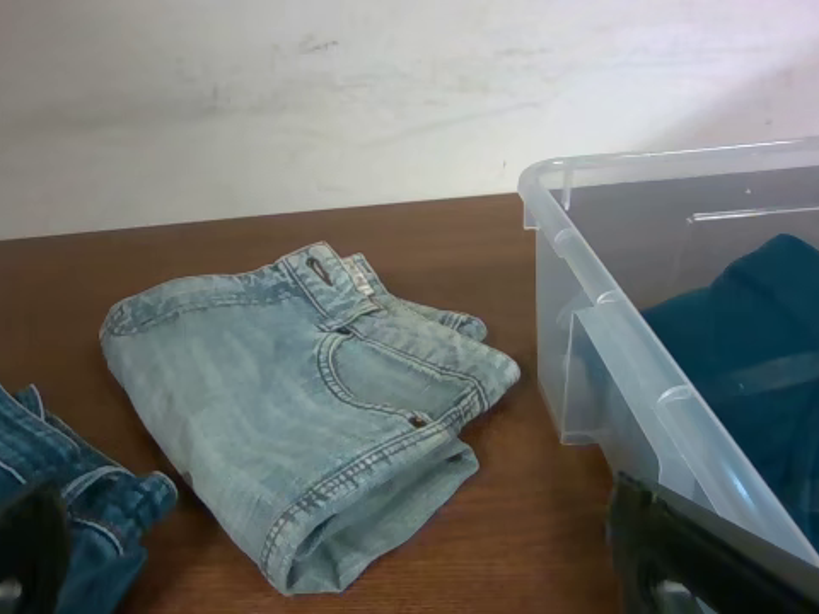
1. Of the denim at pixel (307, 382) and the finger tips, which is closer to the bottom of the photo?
The finger tips.
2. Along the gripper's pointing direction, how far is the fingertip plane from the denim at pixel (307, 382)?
8.3 inches.
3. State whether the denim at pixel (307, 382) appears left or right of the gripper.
Left.
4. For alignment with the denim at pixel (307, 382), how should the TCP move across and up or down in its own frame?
Left by 0.8 inches, down by 4.5 inches.
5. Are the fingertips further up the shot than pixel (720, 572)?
Yes.
